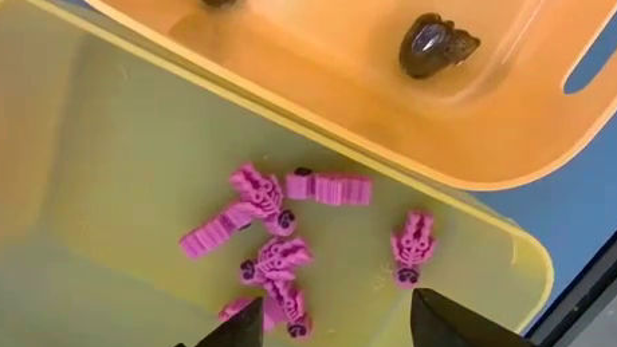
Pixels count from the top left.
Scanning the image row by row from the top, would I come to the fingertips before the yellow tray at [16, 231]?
No.
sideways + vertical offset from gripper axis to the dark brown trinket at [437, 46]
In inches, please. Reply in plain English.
Aligning the claw with the dark brown trinket at [437, 46] in the gripper frame takes 1.6 in right and 2.6 in up.
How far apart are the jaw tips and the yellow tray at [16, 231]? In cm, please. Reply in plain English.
From the fingertips, the distance to the yellow tray at [16, 231] comes to 15.3 cm.
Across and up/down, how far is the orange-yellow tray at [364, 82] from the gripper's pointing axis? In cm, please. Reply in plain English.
In gripper coordinates, pointing the fingers straight at the orange-yellow tray at [364, 82] calls for a shift of 1.8 cm right and 5.4 cm up.
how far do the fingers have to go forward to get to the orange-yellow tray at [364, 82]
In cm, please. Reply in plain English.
The approach depth from the fingertips to the orange-yellow tray at [364, 82] is about 7.4 cm.
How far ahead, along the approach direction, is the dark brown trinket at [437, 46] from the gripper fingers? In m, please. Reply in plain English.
Only counting the approach direction, the dark brown trinket at [437, 46] is forward of the fingertip plane by 0.060 m.
